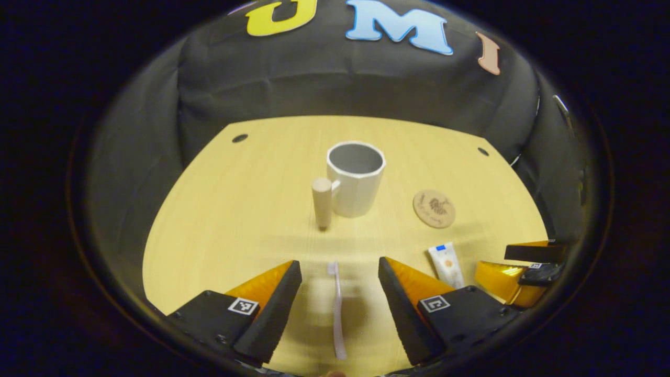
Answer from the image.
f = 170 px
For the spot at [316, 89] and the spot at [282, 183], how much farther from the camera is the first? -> 17.5 cm
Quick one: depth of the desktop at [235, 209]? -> 29.3 cm
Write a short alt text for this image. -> A fisheye view from a gripper shows a mug, a coaster, a toothbrush and a small tube on a light wooden table.
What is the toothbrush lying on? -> The toothbrush is lying on the light wooden table.
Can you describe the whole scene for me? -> A light wooden table stands in front of dark padded-looking fabric with large colourful letters on it. On the table are a white mug with a wooden handle, a round coaster, a toothbrush and a small white tube. Black and orange gripper fingers reach in from the bottom of the view.
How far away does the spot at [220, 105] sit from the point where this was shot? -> 53.9 cm
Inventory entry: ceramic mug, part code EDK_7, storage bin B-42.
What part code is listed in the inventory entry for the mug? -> EDK_7
